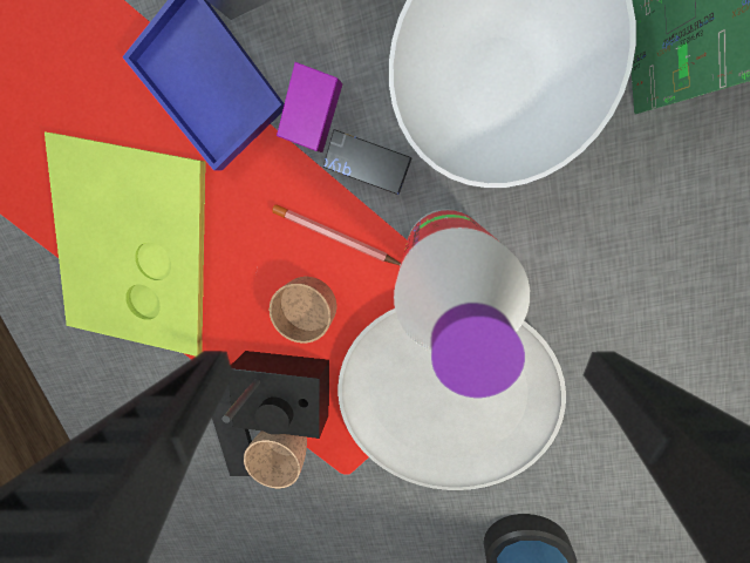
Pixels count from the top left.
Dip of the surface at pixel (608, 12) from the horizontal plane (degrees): 65
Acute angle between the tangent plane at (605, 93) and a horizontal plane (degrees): 67
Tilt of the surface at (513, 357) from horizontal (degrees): 0
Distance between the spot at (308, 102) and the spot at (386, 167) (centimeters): 8
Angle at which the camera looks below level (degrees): 72
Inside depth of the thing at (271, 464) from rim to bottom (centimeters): 4
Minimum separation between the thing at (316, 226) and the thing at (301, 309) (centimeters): 4
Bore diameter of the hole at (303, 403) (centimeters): 1
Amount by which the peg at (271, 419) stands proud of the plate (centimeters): 1
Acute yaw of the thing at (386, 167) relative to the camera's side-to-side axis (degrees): 19
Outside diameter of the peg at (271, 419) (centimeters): 3
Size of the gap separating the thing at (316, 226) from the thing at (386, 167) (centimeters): 5
